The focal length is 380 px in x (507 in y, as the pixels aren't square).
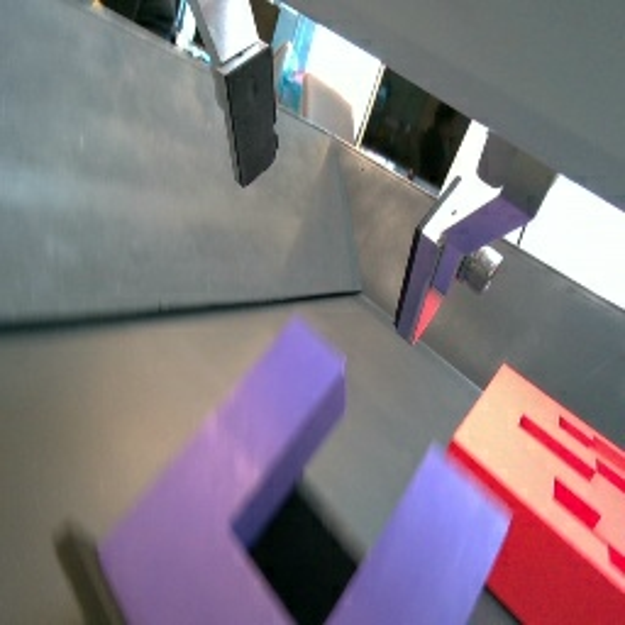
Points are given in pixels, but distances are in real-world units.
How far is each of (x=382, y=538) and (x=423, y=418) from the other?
276mm

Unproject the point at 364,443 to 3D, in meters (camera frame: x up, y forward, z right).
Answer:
(-0.079, 0.306, 0.048)

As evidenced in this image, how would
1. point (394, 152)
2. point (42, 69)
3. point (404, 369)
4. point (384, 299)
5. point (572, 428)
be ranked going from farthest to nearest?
point (394, 152), point (384, 299), point (404, 369), point (572, 428), point (42, 69)

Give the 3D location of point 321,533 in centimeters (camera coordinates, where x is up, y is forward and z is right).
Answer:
(-6.8, 15.6, 0.6)

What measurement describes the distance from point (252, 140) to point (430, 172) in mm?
2370

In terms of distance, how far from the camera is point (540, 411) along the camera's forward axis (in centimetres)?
36.4

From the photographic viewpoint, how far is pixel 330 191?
0.587 metres

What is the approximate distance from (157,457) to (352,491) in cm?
12.7

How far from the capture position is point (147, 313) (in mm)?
308

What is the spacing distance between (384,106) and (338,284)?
7.240ft

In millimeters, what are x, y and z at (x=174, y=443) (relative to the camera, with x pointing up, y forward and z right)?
(-58, 223, -77)

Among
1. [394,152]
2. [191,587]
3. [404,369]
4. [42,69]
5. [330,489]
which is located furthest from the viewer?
[394,152]

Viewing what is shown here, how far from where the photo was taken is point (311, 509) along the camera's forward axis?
16.0cm

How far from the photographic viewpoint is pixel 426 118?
233.8cm

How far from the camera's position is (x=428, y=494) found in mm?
128

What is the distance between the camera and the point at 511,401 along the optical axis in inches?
13.69

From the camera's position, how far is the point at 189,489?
0.136 metres

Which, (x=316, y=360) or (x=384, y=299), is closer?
(x=316, y=360)

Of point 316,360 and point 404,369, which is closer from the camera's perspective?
point 316,360

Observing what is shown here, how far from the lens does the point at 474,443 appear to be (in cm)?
25.3

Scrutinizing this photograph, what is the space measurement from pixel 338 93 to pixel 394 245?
125.4 centimetres

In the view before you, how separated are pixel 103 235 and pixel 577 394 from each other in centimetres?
52.9

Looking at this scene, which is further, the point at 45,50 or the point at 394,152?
the point at 394,152
